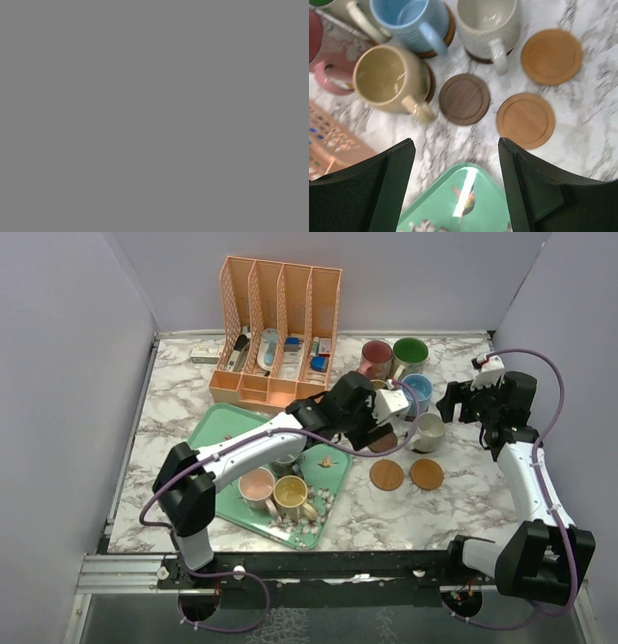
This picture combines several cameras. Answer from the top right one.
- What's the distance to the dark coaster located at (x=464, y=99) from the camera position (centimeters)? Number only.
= 32.4
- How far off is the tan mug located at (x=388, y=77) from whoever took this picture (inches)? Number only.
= 12.7
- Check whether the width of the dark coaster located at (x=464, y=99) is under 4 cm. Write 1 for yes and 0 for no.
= 0
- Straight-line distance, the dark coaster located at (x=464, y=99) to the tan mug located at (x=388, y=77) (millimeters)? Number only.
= 135
